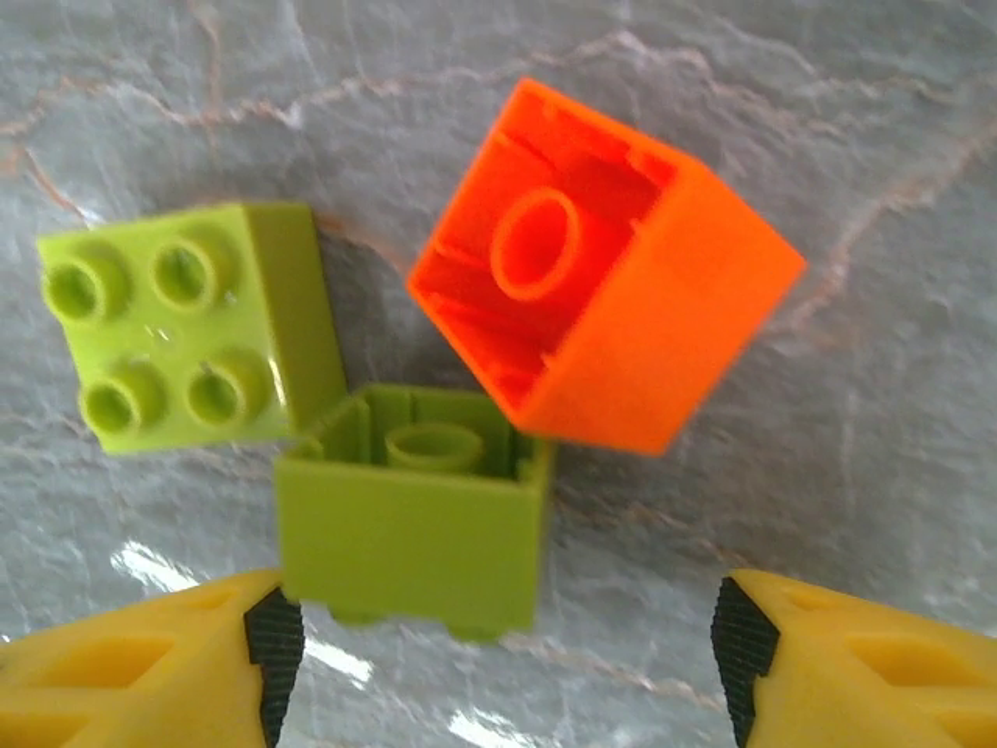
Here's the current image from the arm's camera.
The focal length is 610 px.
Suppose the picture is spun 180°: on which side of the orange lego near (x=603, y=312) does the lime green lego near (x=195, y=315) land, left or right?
Right.

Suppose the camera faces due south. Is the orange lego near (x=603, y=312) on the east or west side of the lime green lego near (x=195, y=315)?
West.

